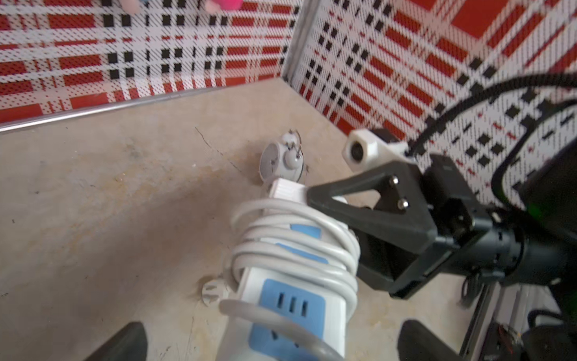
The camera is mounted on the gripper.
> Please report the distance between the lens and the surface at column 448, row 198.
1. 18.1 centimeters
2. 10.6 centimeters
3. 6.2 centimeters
1
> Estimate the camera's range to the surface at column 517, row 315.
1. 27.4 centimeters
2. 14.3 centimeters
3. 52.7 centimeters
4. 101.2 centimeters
3
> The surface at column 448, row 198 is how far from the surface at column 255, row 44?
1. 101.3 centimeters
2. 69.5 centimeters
2
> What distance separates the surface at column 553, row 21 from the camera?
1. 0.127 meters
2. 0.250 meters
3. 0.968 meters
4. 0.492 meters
4
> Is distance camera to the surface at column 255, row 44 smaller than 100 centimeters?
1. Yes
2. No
1
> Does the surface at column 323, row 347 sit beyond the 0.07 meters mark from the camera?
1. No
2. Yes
2
